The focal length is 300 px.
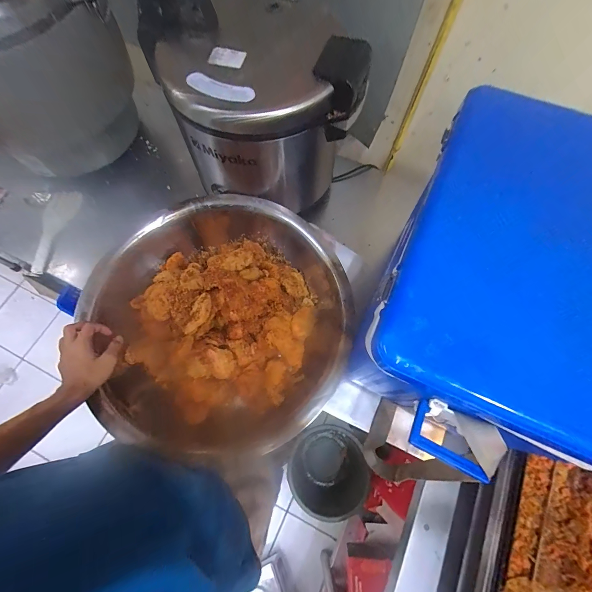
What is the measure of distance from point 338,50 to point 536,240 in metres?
0.461

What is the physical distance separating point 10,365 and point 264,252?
1624 mm

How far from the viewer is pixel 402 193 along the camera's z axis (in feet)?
3.252

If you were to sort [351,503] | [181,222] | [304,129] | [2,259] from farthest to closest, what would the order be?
[2,259] > [351,503] > [181,222] > [304,129]

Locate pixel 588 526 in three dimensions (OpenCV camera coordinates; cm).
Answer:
(50.6, 39.7, 51.5)

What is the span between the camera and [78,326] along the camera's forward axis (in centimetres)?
56.5

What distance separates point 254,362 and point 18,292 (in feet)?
5.750

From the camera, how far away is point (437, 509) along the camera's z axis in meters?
0.718

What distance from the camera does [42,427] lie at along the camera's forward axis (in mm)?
455

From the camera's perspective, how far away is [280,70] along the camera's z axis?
79.7cm

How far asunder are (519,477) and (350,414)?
0.318m

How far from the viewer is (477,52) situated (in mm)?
681

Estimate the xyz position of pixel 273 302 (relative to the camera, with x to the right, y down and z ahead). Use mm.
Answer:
(-54, 15, 726)

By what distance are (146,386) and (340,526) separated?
1.143 meters

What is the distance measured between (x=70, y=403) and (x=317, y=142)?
652 mm

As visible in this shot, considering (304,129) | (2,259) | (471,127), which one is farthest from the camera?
(2,259)

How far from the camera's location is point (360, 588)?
951 mm

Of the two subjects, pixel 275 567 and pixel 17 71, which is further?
pixel 275 567

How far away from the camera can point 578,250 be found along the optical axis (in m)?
0.443

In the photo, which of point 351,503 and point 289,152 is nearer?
point 289,152

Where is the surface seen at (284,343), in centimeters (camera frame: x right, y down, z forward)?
(-2.4, 10.2, 64.3)

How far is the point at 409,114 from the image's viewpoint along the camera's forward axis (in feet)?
2.651

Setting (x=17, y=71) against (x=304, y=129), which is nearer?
(x=304, y=129)
